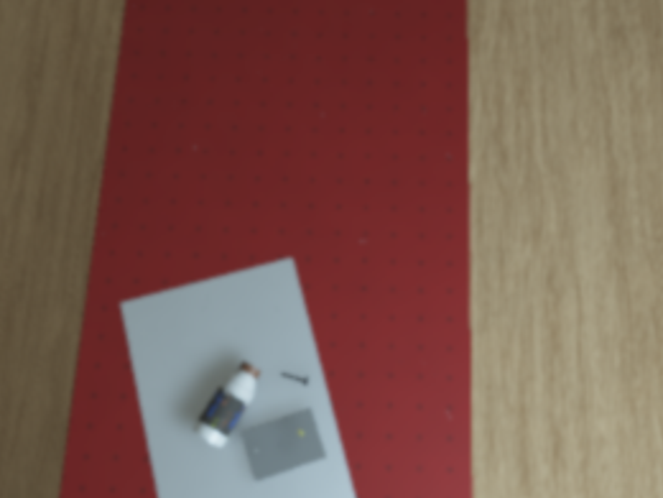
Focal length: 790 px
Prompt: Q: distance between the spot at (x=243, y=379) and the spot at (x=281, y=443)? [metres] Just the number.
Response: 0.10

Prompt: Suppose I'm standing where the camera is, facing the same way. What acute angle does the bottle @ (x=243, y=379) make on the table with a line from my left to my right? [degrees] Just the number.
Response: 58

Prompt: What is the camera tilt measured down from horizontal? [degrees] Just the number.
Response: 74

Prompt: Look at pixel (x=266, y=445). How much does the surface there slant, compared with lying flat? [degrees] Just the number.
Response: 1

